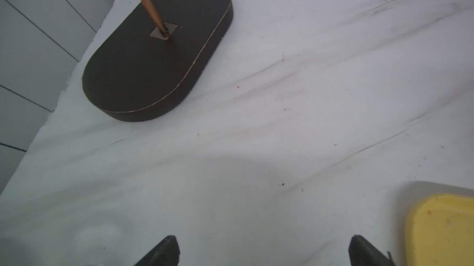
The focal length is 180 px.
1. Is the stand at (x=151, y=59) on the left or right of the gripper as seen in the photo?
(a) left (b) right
a
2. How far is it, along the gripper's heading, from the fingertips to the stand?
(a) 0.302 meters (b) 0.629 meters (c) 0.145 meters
c
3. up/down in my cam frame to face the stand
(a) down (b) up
b
